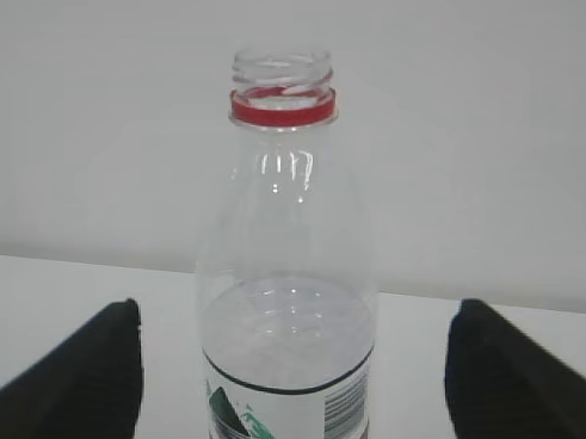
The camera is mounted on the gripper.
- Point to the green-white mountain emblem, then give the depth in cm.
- (241, 421), 20 centimeters
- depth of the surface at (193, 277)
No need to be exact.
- 47 centimeters
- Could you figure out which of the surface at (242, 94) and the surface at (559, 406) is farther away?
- the surface at (242, 94)
